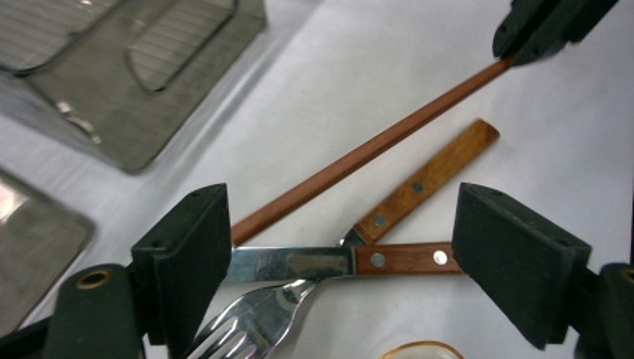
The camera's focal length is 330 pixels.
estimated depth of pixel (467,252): 9.2 cm
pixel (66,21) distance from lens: 24.5 cm
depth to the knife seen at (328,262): 14.2 cm
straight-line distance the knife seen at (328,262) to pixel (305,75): 12.9 cm
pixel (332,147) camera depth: 18.7 cm
